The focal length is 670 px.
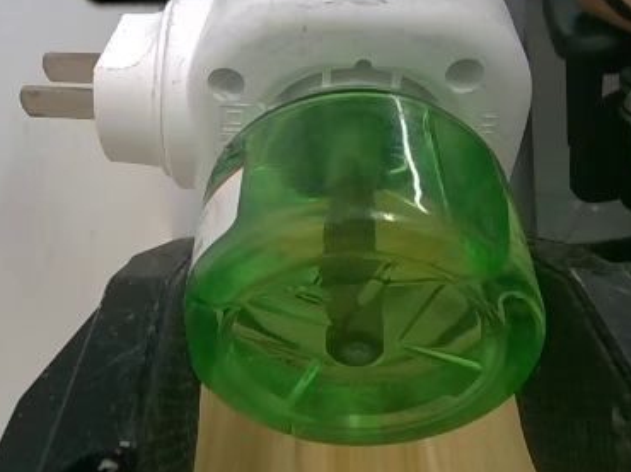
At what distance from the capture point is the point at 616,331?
0.07m

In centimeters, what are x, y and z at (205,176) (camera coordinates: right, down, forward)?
(-1.7, -1.0, 10.6)

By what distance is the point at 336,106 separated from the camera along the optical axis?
3.30 inches

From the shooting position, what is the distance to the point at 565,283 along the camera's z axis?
0.251 feet

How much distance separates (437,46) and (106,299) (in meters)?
0.05

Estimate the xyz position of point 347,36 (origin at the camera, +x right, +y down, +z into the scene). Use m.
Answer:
(0.004, -0.026, 0.088)

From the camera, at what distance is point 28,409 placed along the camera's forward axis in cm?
6.4

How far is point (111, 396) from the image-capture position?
6.3 centimetres

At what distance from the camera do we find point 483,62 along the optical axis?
92 mm

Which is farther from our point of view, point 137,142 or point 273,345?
point 137,142

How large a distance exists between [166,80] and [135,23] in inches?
0.58

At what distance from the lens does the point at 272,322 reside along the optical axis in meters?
0.08

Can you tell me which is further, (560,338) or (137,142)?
(137,142)

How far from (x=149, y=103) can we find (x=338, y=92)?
35 mm

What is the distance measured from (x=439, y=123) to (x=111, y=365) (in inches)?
1.89

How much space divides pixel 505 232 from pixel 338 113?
2.5cm

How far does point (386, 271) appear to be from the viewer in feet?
0.23

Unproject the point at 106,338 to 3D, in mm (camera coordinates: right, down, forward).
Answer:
(-22, 11, 69)

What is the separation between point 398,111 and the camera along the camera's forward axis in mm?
83

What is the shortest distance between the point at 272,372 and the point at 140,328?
1.8 cm
